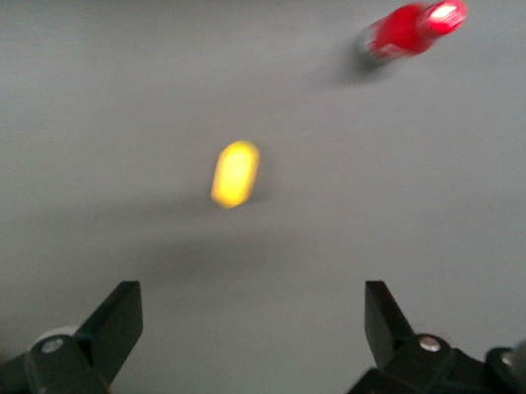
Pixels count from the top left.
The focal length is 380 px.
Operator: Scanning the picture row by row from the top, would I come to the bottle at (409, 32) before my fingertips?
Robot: Yes.
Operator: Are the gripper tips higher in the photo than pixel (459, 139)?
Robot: No.
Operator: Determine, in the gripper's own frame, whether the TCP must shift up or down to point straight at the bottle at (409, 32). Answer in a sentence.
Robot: The gripper should go up.
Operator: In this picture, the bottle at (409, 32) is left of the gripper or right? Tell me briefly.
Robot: Right!
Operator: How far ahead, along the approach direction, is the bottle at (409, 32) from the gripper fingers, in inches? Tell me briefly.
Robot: Around 8.3 inches forward.
